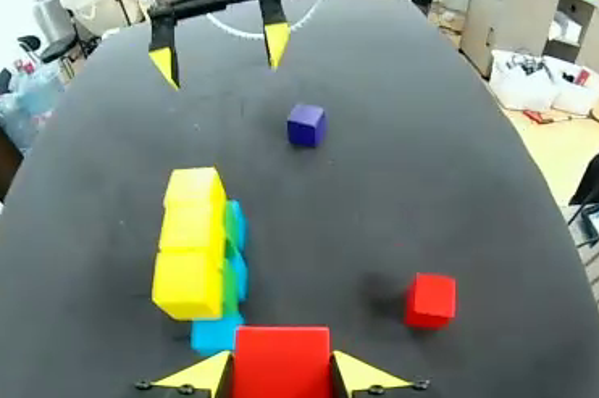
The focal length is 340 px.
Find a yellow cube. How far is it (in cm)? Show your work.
Location: (197, 184)
Edges: (168, 186), (222, 186)
Span in the image = 222 - 168 = 54 px
Real span ≈ 3.5 cm
Distance = focal length × real span / span in the image = 340 × 3.5 / 54 = 22.0 cm
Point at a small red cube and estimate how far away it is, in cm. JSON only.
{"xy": [431, 294], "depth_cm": 22.1}
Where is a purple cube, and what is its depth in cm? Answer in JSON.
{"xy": [305, 123], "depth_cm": 32.4}
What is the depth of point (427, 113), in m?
0.37
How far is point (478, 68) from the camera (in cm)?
166.5
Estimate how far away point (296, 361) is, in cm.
10.3
